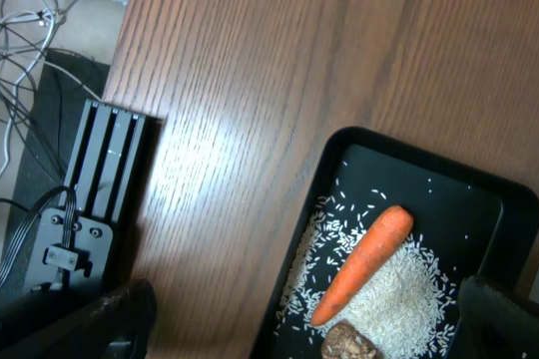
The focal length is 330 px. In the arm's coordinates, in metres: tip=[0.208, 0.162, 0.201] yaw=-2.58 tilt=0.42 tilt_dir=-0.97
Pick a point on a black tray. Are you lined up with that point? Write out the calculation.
Black tray: pixel (424, 184)
Spot straight below the gripper: (309, 209)
Offset right in the picture: about 0.106 m
Offset up in the picture: about 0.024 m
Picture right, in the arm's axes = (cos(yaw), sin(yaw)) = (cos(-2.58), sin(-2.58)) = (-0.846, -0.533)
Picture up, in the arm's axes = (-sin(yaw), cos(yaw)) = (0.533, -0.846)
Move = offset right * picture right + offset up * picture up = 0.106 * (-0.846, -0.533) + 0.024 * (0.533, -0.846) = (-0.077, -0.077) m
Goal = tip + move = (0.208, 0.162) + (-0.077, -0.077) = (0.131, 0.085) m
Distance to move = sqrt((-0.077)^2 + (-0.077)^2) = 0.109 m
Lined up (within 0.02 m)? 0.109 >= 0.02, so no
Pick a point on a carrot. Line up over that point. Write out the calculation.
Carrot: pixel (363, 261)
Spot straight below the gripper: (309, 209)
Offset right in the picture: about 0.048 m
Offset up in the picture: about -0.043 m
Picture right, in the arm's axes = (cos(yaw), sin(yaw)) = (cos(-2.58), sin(-2.58)) = (-0.846, -0.533)
Picture up, in the arm's axes = (-sin(yaw), cos(yaw)) = (0.533, -0.846)
Move = offset right * picture right + offset up * picture up = 0.048 * (-0.846, -0.533) + (-0.043) * (0.533, -0.846) = (-0.064, 0.011) m
Goal = tip + move = (0.208, 0.162) + (-0.064, 0.011) = (0.144, 0.173) m
Distance to move = sqrt((-0.064)^2 + 0.011^2) = 0.065 m
Already lined up (within 0.02 m)? 0.065 >= 0.02, so no
